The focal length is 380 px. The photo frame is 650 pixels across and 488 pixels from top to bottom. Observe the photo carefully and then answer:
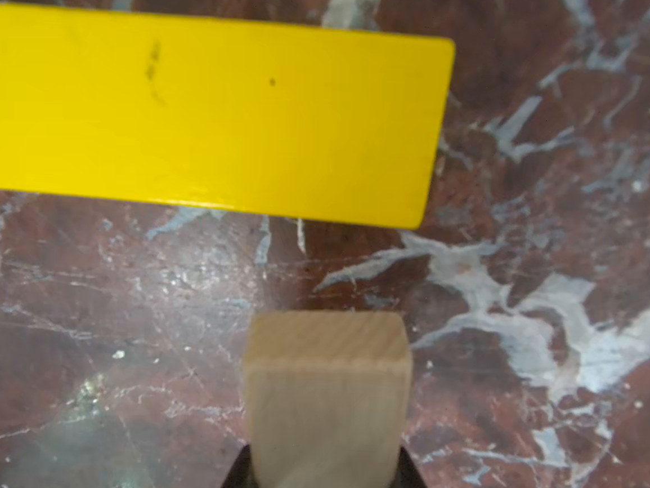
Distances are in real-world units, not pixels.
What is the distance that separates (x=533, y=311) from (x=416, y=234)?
0.036 meters

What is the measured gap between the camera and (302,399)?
6.8cm

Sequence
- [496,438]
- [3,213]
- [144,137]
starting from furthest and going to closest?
[496,438] > [3,213] > [144,137]

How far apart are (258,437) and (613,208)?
86 mm

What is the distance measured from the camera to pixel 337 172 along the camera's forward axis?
0.217 feet

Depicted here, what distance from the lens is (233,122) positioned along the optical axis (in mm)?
64

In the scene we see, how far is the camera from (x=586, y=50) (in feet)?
0.231

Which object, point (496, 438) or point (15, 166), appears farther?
point (496, 438)

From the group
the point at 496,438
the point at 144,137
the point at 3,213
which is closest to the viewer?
the point at 144,137

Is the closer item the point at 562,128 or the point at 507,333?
the point at 562,128

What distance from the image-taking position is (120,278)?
3.75 inches

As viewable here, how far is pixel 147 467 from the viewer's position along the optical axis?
125 mm

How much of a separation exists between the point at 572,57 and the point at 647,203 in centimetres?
3.5

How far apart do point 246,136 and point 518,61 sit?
0.053m

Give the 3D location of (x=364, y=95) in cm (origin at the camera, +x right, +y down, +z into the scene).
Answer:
(0.6, -2.2, 6.1)

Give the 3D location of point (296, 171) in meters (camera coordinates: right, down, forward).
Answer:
(-0.005, -0.012, 0.067)

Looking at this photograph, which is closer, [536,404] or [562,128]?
[562,128]

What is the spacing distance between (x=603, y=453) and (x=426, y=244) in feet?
0.283

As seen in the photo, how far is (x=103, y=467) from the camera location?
0.415ft

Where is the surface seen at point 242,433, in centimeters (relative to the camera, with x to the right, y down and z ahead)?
(-2.5, 5.4, 11.6)

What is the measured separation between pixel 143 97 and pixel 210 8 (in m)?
0.022

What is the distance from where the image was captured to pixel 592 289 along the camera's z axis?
0.091 metres

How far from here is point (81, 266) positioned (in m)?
0.095
